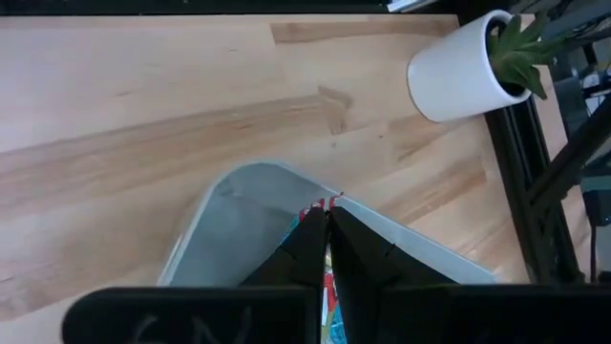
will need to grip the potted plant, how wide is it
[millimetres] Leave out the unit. 71
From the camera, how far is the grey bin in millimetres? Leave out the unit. 196
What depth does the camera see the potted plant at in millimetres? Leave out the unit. 235
